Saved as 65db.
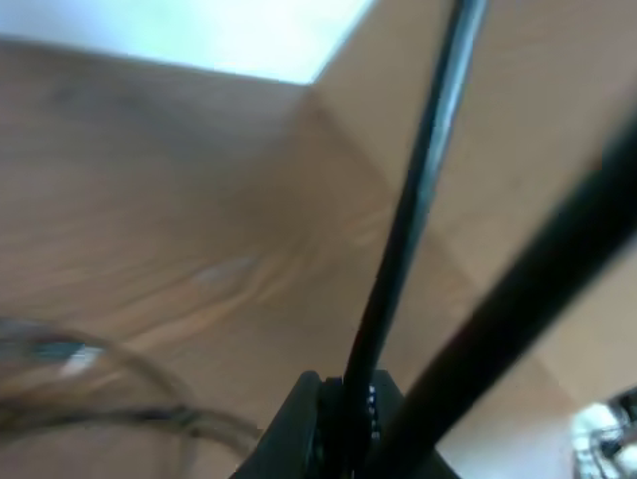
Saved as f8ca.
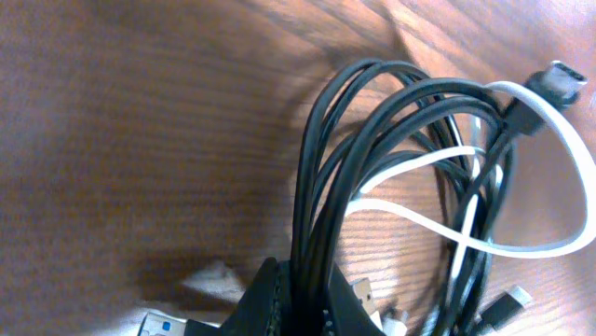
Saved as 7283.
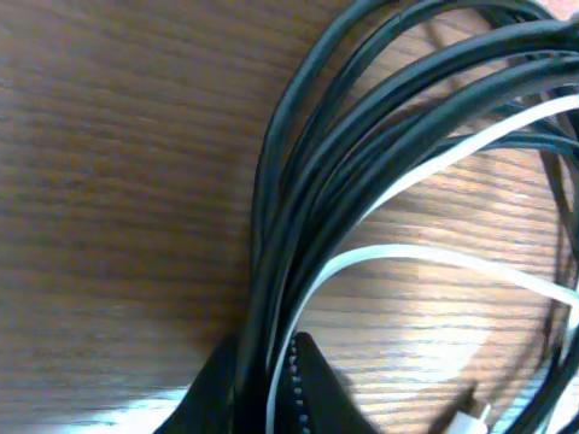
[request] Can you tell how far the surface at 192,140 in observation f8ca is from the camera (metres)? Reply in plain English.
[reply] I'd estimate 0.096 m.
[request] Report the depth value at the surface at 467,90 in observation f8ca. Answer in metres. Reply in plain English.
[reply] 0.123 m, roughly.
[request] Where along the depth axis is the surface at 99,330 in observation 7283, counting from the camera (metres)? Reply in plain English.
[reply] It's roughly 0.083 m from the lens.
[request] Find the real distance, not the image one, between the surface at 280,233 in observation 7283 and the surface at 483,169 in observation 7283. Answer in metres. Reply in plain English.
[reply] 0.071 m or so.
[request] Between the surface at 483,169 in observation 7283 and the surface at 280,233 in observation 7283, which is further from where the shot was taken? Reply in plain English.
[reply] Farther: the surface at 483,169 in observation 7283
